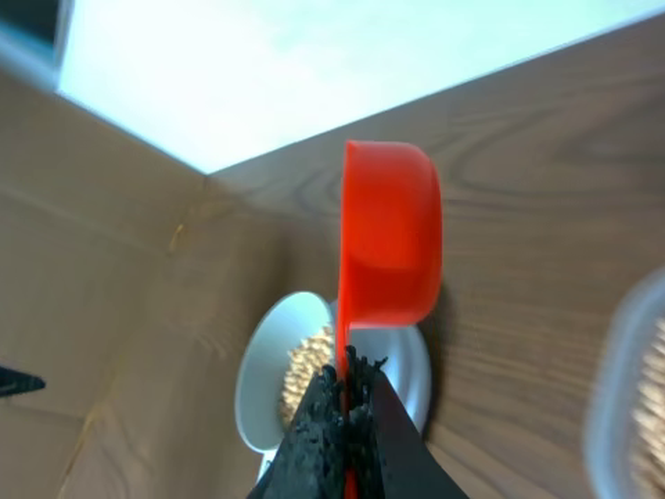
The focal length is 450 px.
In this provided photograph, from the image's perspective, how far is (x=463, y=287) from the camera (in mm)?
347

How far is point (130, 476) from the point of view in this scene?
2.258 ft

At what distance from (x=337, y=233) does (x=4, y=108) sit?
2.554ft

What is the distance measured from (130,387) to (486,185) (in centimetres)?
78.5

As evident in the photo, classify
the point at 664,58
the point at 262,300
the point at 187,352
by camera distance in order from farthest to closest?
the point at 187,352, the point at 262,300, the point at 664,58

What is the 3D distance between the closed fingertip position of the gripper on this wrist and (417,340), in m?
0.253

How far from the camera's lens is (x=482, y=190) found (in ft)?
1.225

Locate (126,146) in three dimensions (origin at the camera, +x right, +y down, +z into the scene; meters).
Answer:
(-0.456, -0.230, 0.998)

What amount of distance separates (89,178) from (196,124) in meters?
0.306

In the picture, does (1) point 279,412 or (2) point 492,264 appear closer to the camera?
(2) point 492,264

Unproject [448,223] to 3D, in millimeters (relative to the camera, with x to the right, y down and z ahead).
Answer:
(101, -22, 389)

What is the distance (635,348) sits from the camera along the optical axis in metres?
0.176

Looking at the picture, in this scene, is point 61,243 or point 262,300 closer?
point 262,300

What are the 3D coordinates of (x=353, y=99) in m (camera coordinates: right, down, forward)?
(0.027, -0.187, 0.558)

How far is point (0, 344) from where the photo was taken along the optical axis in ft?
2.919

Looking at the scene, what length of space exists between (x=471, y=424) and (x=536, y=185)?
179mm

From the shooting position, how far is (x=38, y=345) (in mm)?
924

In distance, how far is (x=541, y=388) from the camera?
10.59 inches

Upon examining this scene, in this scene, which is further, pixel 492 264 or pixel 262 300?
pixel 262 300

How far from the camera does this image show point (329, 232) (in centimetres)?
53.9

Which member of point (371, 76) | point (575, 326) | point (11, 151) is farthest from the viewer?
point (11, 151)

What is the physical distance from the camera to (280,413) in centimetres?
37.0

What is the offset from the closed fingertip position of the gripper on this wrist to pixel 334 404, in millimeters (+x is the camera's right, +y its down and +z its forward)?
(0, -6, -12)

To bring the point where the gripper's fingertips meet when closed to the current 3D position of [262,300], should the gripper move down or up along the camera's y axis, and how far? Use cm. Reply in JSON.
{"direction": "down", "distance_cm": 3.2}

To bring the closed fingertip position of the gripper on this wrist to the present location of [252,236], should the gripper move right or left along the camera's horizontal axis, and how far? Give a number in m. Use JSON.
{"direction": "left", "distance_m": 0.126}

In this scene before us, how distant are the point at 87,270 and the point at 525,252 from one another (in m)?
0.931

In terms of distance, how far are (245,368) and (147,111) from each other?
2.188 ft
